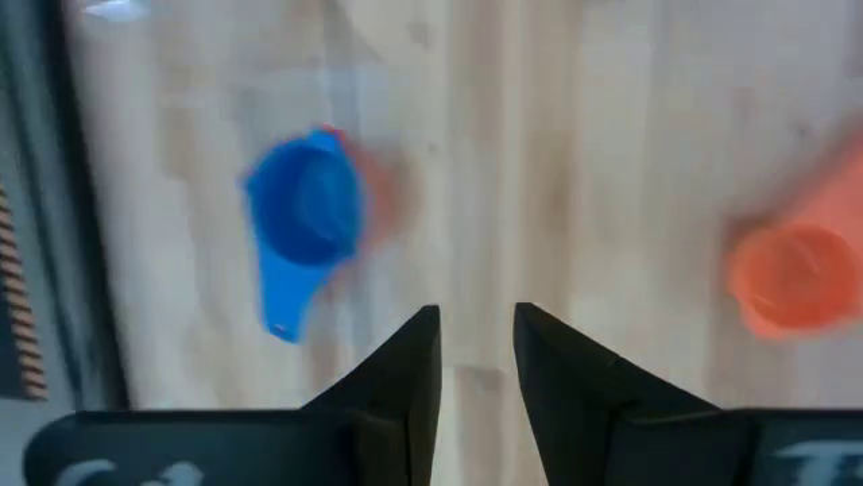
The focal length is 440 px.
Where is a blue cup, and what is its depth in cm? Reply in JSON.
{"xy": [309, 215], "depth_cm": 29.8}
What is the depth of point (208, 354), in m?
0.387
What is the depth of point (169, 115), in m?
0.353
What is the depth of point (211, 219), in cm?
36.1
